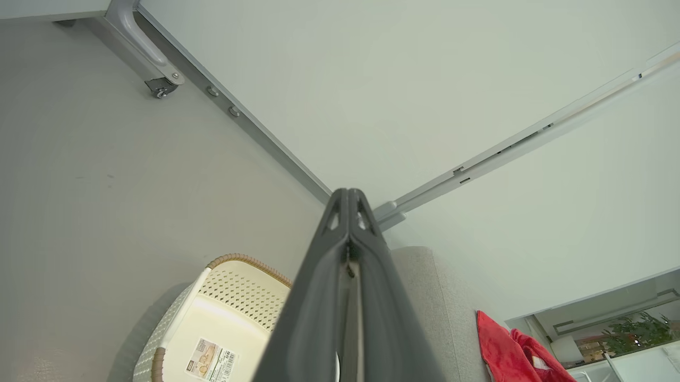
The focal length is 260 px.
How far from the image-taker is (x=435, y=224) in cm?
99.8

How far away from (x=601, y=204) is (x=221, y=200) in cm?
124.3

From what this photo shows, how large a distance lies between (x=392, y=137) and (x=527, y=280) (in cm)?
96.2

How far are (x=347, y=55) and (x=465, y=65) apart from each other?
31.0cm

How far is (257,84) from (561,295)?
159.0 cm

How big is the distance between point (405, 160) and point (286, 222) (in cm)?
42.9

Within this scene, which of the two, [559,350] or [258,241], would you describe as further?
[559,350]

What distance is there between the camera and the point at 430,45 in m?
0.652

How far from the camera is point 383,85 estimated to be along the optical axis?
0.719 m

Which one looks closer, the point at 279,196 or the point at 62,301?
the point at 62,301

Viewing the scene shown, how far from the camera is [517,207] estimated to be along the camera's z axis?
0.919m

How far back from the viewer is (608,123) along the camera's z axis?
0.719 metres

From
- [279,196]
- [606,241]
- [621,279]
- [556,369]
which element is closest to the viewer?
[556,369]

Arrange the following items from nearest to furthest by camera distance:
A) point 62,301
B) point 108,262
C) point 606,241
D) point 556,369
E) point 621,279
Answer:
point 62,301 → point 108,262 → point 556,369 → point 606,241 → point 621,279

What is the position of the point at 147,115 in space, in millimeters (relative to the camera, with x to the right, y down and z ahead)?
(-459, -162, 610)

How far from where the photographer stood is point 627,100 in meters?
0.675

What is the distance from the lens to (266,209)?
0.764 metres

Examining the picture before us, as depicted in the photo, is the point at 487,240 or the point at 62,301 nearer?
the point at 62,301

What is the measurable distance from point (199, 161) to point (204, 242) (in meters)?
0.219

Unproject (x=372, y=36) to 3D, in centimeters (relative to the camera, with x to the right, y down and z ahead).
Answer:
(8.3, -37.0, 65.0)

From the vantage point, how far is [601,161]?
78.8cm

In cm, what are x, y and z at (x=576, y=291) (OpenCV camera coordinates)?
(110.6, 50.7, 116.4)

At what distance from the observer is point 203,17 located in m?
0.653
